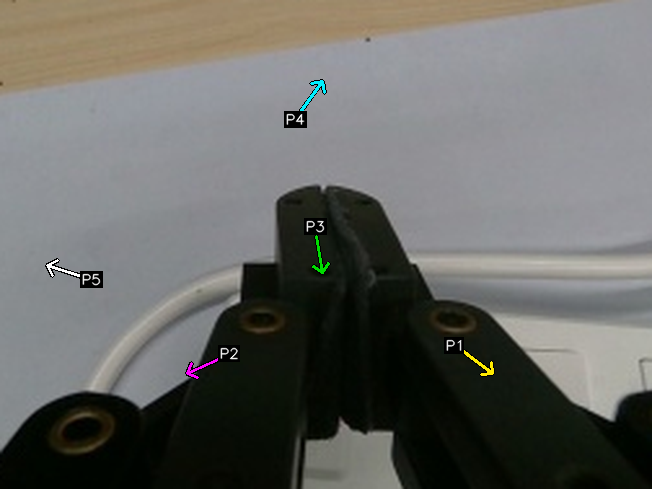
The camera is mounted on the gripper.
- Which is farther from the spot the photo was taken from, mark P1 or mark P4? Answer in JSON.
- {"result": "mark P4"}
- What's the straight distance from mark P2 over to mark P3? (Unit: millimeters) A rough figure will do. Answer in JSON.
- {"result_mm": 94}
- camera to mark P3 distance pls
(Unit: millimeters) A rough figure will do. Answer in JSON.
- {"result_mm": 83}
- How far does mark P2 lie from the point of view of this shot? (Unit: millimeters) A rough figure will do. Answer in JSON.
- {"result_mm": 161}
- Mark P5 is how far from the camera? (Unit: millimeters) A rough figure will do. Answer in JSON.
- {"result_mm": 169}
